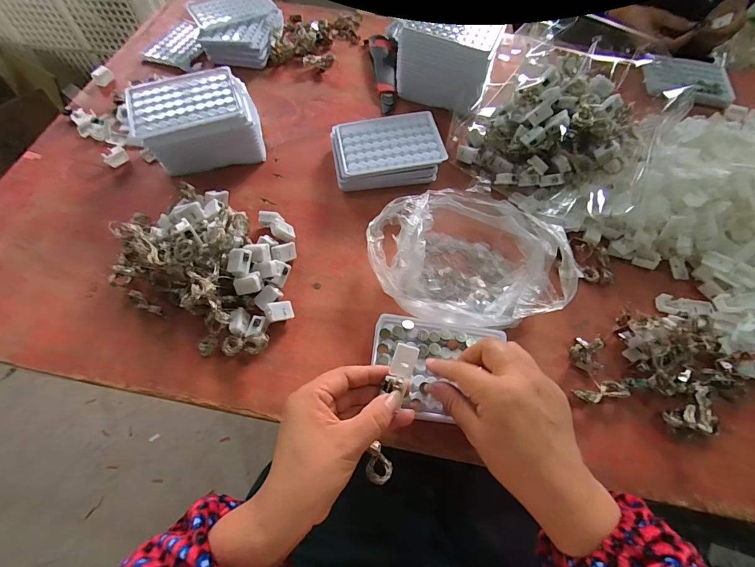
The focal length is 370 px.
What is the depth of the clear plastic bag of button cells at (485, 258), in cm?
40.5
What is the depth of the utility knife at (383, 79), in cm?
58.5
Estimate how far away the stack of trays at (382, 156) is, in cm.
48.7
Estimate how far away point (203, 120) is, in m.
0.443
